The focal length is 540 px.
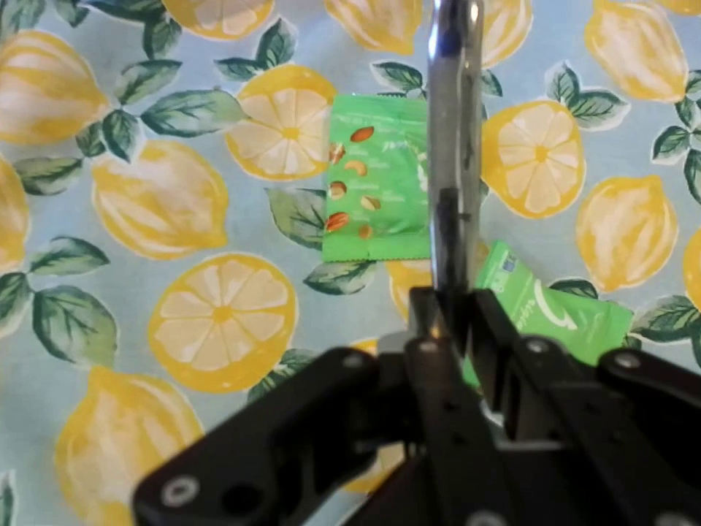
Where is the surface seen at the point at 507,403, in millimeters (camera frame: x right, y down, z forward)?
(39, 35, 133)

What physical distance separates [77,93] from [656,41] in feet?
1.244

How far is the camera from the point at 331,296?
0.991 ft

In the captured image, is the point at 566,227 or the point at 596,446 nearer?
the point at 596,446

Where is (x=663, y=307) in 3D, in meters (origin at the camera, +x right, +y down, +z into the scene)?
(0.188, 0.027, 0.319)

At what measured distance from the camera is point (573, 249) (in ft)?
1.064

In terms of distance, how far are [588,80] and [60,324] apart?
0.356 metres

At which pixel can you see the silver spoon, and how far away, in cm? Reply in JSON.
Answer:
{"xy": [455, 154], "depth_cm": 16.3}

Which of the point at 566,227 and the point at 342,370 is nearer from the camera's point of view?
the point at 342,370

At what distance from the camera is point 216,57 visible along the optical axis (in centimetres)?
33.8

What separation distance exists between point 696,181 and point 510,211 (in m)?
0.131

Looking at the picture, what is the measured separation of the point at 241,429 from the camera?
0.098m

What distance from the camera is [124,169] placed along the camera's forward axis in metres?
0.312

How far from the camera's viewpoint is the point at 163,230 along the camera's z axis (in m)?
0.305

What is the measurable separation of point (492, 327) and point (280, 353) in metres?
0.172

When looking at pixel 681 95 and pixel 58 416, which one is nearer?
pixel 58 416

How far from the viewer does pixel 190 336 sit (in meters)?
0.290

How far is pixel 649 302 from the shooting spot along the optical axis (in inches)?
12.56
